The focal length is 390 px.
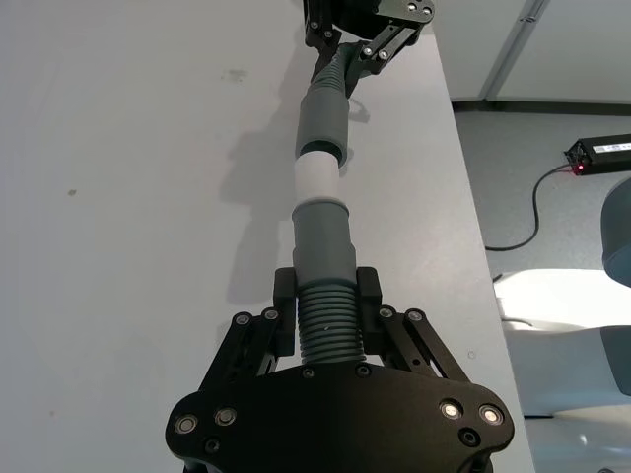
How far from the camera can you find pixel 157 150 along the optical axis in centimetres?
33.3

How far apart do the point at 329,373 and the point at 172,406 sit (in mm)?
168

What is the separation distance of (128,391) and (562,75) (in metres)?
1.559

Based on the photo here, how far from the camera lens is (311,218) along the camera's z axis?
6.65 inches

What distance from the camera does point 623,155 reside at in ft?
4.105

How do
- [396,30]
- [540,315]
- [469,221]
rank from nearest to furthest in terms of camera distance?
1. [396,30]
2. [469,221]
3. [540,315]

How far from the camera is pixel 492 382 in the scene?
0.251 metres

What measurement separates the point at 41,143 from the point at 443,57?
122.1cm

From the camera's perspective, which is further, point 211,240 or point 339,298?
point 211,240

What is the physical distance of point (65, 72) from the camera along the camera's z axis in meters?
0.372

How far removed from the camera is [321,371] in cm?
11.5

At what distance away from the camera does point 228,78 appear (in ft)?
1.228

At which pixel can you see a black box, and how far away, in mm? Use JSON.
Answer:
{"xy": [601, 153], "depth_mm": 1256}

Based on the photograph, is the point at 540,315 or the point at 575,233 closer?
the point at 540,315

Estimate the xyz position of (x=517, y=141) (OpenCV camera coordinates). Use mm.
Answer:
(714, -340, 1359)

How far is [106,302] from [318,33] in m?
0.228

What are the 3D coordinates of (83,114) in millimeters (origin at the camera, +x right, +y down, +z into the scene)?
(-211, -112, 350)

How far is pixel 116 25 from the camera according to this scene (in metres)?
0.406
